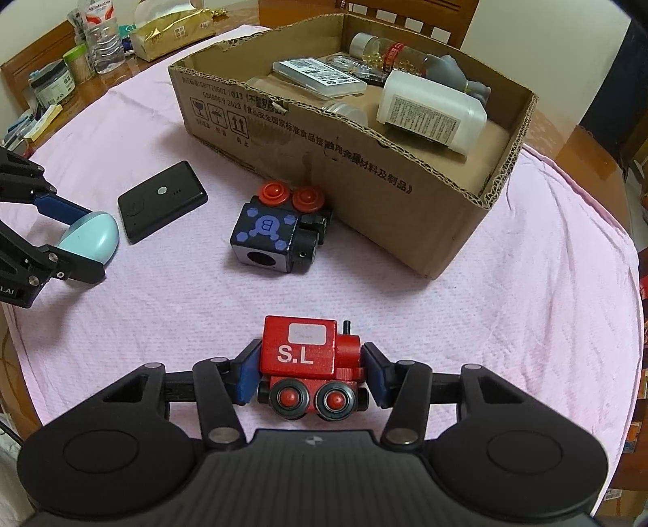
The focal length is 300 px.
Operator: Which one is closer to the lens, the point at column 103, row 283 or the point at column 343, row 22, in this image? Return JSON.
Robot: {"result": "point at column 103, row 283"}
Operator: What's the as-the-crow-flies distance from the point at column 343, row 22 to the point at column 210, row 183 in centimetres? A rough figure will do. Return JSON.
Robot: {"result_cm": 28}
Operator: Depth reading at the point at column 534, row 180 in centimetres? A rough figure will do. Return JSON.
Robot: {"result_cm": 24}
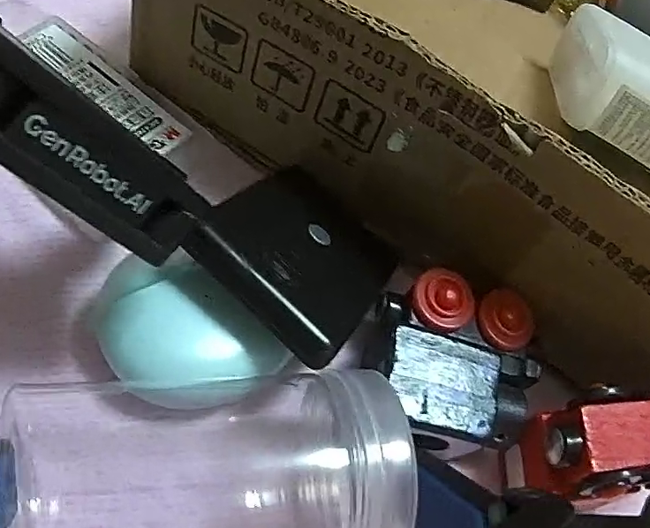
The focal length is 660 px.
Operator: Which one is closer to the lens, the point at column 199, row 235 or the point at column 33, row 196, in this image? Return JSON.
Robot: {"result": "point at column 199, row 235"}
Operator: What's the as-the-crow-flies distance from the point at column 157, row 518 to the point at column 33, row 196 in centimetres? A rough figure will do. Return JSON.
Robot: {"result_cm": 13}
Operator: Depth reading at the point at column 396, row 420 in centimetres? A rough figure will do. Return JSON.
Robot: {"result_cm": 13}
